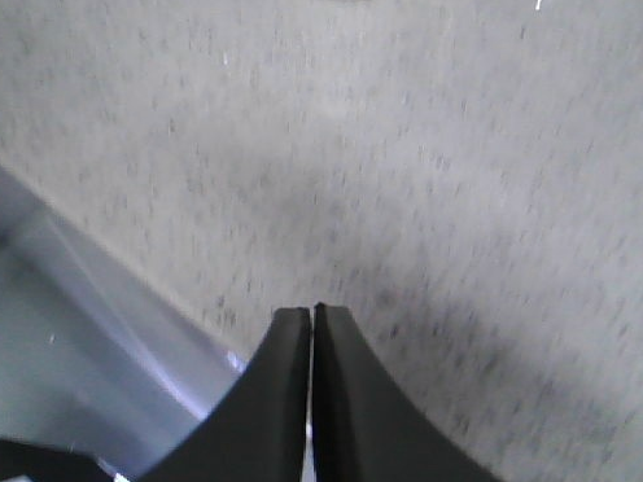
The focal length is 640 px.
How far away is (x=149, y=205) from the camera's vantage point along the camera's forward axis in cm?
26.4

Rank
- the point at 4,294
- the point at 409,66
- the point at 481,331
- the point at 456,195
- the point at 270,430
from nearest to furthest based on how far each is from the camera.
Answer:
the point at 270,430
the point at 481,331
the point at 456,195
the point at 409,66
the point at 4,294

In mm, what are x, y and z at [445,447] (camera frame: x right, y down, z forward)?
(14, 23, 73)

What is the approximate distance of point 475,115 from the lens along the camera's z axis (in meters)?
0.29

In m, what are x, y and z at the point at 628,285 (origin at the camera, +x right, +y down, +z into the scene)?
(0.116, 0.017, 0.248)

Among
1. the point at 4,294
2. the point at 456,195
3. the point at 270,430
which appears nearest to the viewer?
the point at 270,430

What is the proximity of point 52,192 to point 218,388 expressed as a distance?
0.352 ft

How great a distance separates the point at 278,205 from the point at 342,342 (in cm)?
17.0

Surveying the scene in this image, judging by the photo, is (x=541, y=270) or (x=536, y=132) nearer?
(x=541, y=270)

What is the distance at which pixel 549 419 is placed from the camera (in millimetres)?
224

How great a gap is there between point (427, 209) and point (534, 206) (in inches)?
1.74

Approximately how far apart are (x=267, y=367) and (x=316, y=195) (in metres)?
0.18

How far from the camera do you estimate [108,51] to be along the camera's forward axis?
30.6 cm

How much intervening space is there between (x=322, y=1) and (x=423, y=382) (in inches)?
7.97

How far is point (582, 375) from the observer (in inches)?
9.11

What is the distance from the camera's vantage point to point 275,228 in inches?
10.19

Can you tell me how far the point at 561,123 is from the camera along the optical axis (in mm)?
286

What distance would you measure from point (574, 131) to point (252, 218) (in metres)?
0.15

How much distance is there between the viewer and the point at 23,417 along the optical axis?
1018 mm

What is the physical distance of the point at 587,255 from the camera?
0.25 metres

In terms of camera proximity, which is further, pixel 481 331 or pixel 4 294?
pixel 4 294

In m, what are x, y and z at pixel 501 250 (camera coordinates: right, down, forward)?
(0.071, 0.004, 0.255)

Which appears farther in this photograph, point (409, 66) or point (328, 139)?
point (409, 66)
